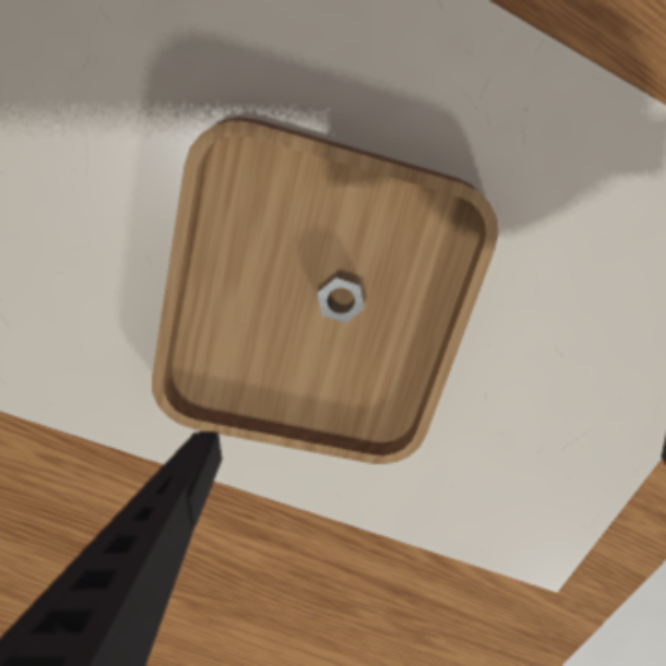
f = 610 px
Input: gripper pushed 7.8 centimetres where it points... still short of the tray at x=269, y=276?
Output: Yes.
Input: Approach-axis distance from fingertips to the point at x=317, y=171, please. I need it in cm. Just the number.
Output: 17.1
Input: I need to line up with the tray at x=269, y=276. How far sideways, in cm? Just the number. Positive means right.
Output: -6.5
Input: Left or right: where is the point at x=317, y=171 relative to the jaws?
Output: left
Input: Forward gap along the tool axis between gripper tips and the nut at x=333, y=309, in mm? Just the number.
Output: 164
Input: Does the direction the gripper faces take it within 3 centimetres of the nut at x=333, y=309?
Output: No.
